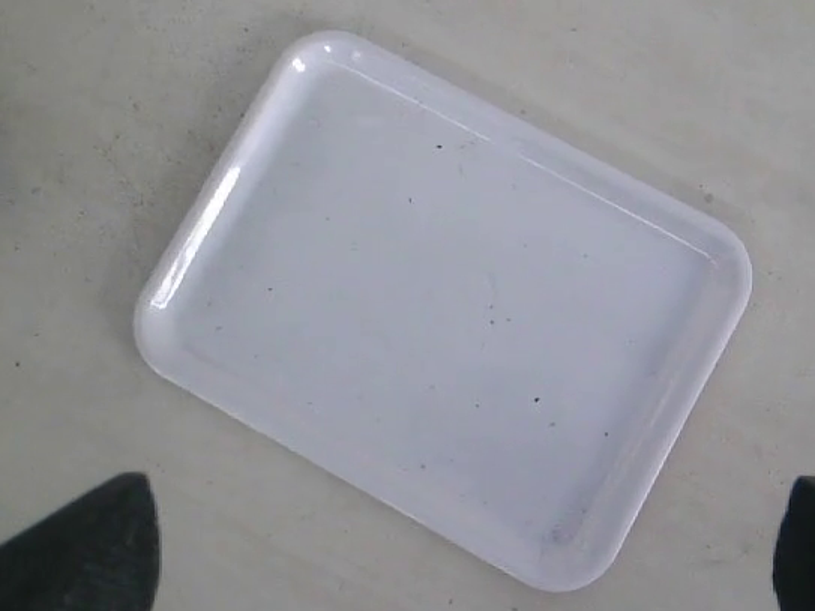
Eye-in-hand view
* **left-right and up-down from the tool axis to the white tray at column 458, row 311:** 1 cm to the left, 5 cm down
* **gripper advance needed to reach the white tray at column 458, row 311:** 25 cm
